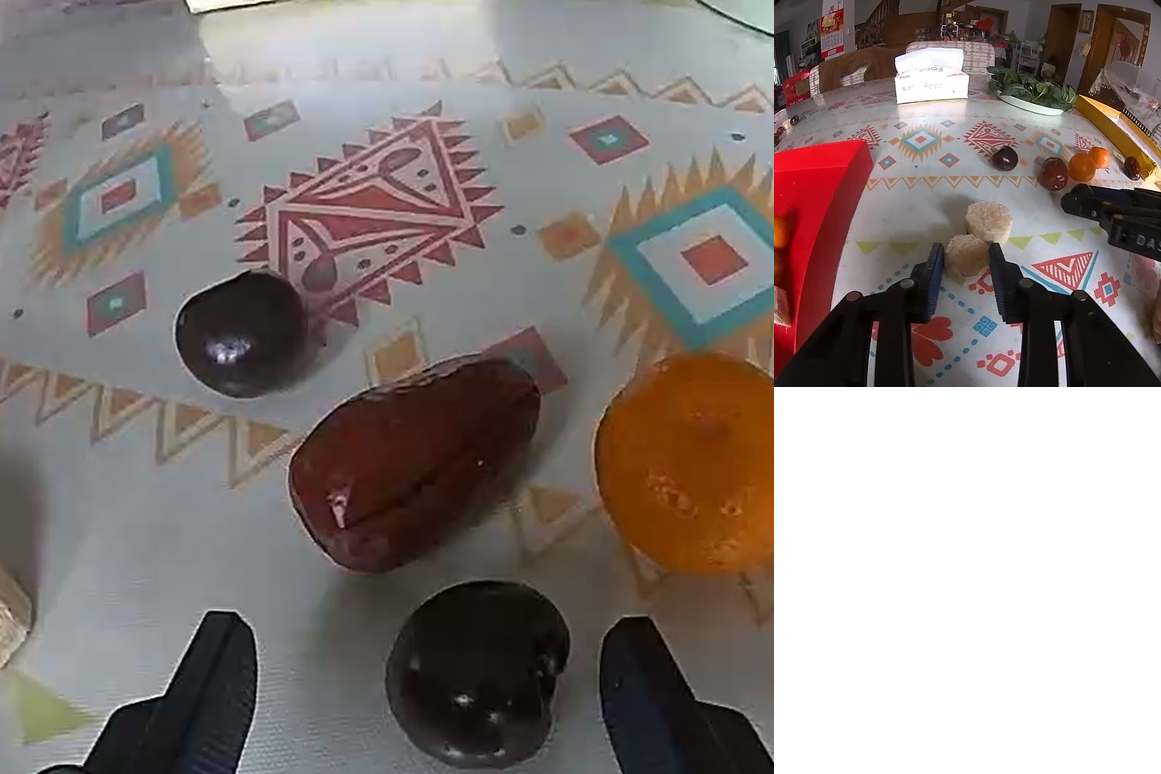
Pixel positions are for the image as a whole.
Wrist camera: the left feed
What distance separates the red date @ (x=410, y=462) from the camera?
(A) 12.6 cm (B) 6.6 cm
A
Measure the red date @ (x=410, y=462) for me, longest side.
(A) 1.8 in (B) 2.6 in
A
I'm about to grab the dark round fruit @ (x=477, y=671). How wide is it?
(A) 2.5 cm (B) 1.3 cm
A
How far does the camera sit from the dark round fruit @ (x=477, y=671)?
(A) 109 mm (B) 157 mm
A
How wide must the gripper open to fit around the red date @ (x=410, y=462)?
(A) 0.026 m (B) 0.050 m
A
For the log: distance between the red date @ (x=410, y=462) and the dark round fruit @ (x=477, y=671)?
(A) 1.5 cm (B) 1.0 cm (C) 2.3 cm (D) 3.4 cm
D
